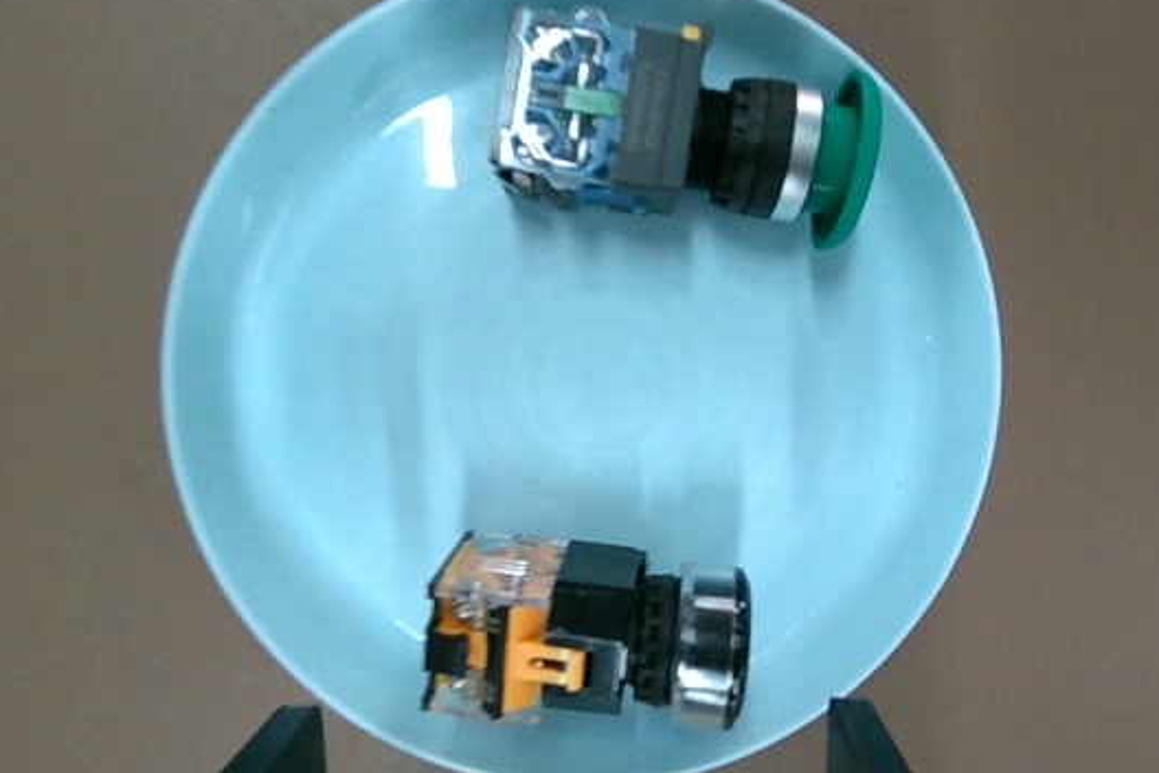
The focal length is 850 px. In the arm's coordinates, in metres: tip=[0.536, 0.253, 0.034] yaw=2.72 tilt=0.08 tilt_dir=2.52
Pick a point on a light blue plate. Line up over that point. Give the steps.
Light blue plate: pixel (415, 356)
Going straight down, the gripper lands at: (580, 694)
Error right in the picture ≈ -0.036 m
Error up in the picture ≈ 0.069 m
Picture right, in the arm's axes = (cos(yaw), sin(yaw)) = (cos(2.72), sin(2.72)) = (-0.912, 0.409)
Picture up, in the arm's axes = (-sin(yaw), cos(yaw)) = (-0.409, -0.912)
Move = error right * picture right + error up * picture up = -0.036 * (-0.912, 0.409) + 0.069 * (-0.409, -0.912) = (0.005, -0.078) m
Goal = tip + move = (0.536, 0.253) + (0.005, -0.078) = (0.541, 0.175) m
Length of the move = sqrt(0.005^2 + (-0.078)^2) = 0.078 m
Already lined up (within 0.02 m)? 0.078 >= 0.02, so no
